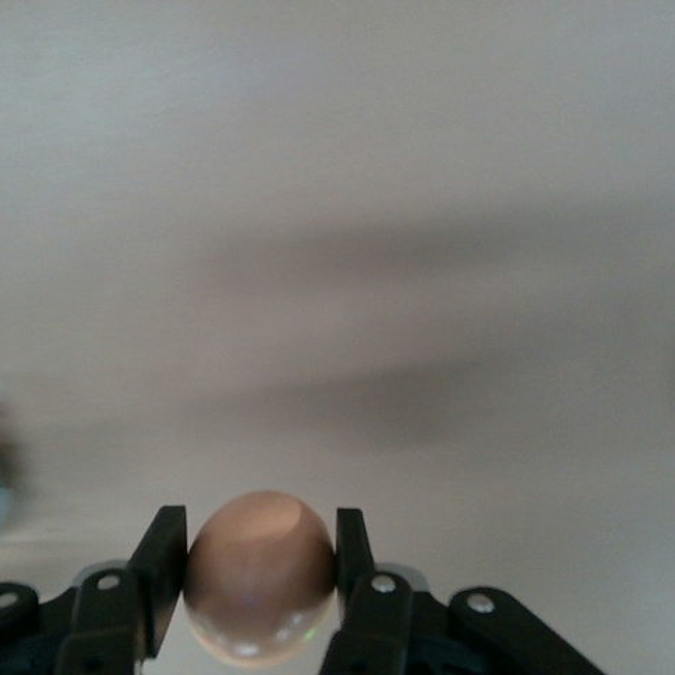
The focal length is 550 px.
Q1. gripper aperture needed for the egg at <259, 574>?
A1. 3.8 cm.

